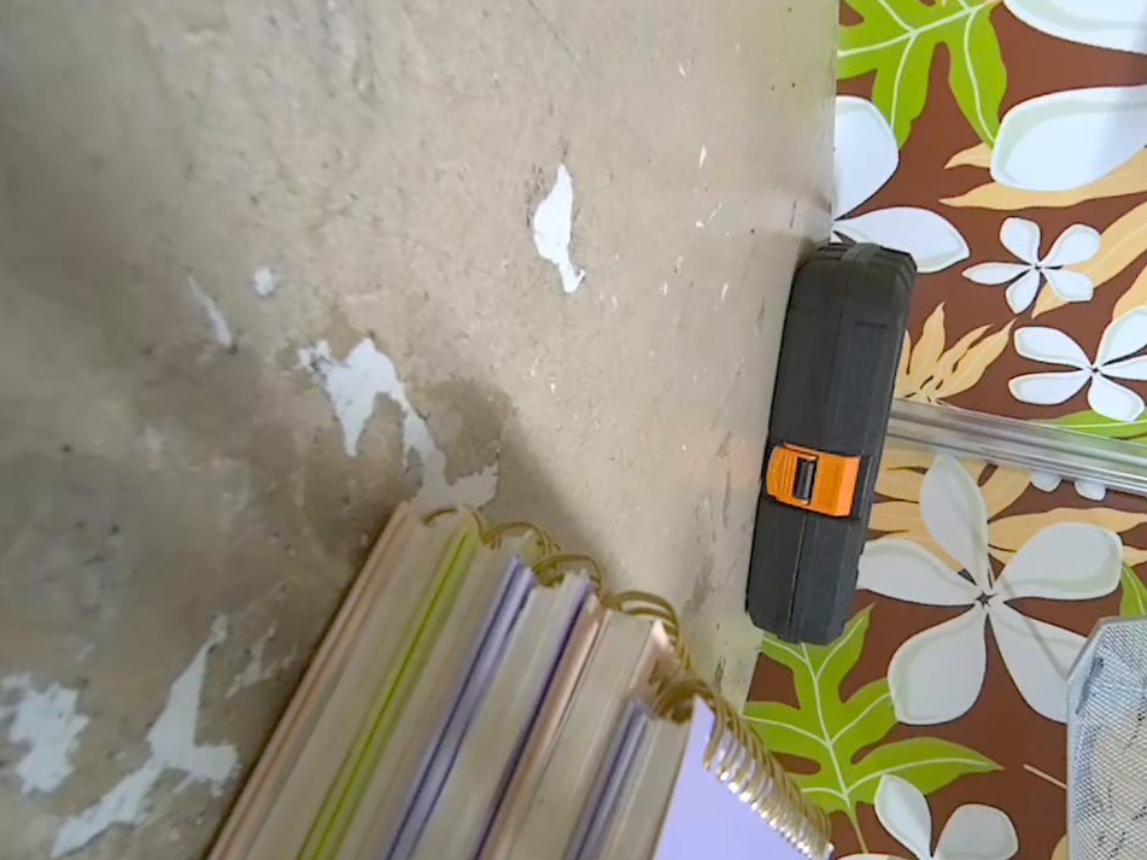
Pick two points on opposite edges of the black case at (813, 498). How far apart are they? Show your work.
Physical size ≈ 24.5 cm
Opposite edges: (788, 641), (860, 243)
Apparent size = √((860 - 788)² + (641 - 243)²) = 404 px
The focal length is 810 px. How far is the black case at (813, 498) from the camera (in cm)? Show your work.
Distance from the camera = focal length · physical size / apparent size = 810 · 24.5 / 404 = 49.1 cm
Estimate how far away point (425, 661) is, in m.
0.134
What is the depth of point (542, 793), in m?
0.123
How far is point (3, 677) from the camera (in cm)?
8.9
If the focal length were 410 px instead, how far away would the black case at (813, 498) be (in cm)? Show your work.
Distance from the camera = focal length · physical size / apparent size = 410 · 24.5 / 404 = 24.9 cm
